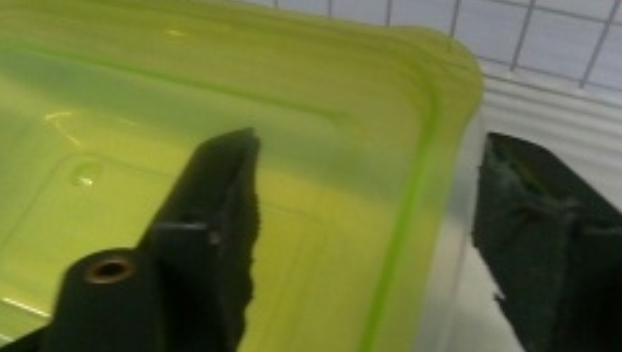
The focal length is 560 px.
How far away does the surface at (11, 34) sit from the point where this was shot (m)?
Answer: 0.178
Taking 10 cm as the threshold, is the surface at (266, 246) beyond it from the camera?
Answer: Yes
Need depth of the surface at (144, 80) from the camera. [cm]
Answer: 18.3
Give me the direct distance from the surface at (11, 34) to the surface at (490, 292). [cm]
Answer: 16.8
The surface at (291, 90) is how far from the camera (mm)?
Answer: 175
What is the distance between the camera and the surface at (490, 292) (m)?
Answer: 0.154
